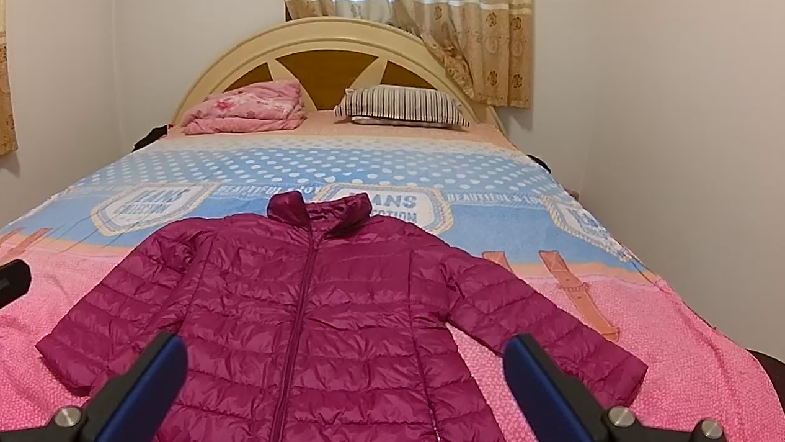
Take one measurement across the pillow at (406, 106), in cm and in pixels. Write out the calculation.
True span ~ 56.9 cm
Opposite edges: (339, 102), (461, 110)
Span in the image = sqrt((461 - 339)**2 + (110 - 102)**2) = 122 px
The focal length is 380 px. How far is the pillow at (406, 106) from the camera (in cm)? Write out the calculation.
Distance from the camera = focal length * true span / span in the image = 380 * 56.9 / 122 = 177.2 cm
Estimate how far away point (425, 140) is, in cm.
148.3
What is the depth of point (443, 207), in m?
0.852
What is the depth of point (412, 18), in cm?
178.4
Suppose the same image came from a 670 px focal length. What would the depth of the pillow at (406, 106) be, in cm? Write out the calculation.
Distance from the camera = focal length * true span / span in the image = 670 * 56.9 / 122 = 312.5 cm
